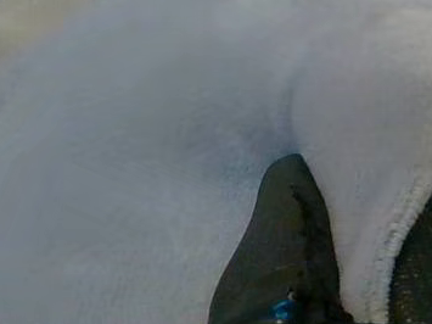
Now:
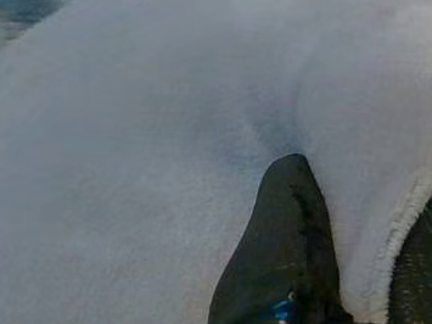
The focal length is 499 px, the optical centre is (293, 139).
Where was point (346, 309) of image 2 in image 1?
on the gripper
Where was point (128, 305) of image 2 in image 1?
moved
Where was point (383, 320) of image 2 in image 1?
on the gripper
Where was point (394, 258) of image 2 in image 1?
on the gripper
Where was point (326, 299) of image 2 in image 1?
on the gripper
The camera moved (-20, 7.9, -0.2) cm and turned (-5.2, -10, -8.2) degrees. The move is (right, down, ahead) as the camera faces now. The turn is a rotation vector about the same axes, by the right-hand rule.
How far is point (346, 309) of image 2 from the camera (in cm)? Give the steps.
Same point in image 1: it moves with the camera, so can't triangulate
Depth ~ 6.4 cm
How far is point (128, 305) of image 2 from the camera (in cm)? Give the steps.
Same point in image 1: it moved, so can't triangulate
Depth ~ 9.5 cm
